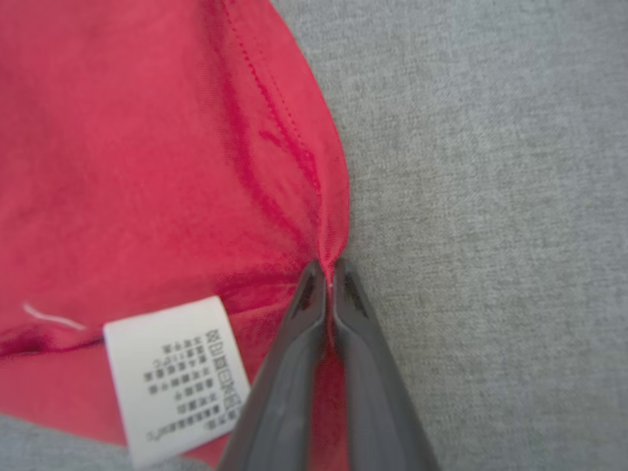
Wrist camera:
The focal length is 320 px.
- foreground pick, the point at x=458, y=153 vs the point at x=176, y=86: point at x=458, y=153
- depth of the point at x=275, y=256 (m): 0.102
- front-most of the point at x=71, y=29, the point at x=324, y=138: point at x=324, y=138
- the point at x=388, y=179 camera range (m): 0.097
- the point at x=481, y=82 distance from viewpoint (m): 0.097
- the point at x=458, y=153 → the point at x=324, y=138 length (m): 0.041
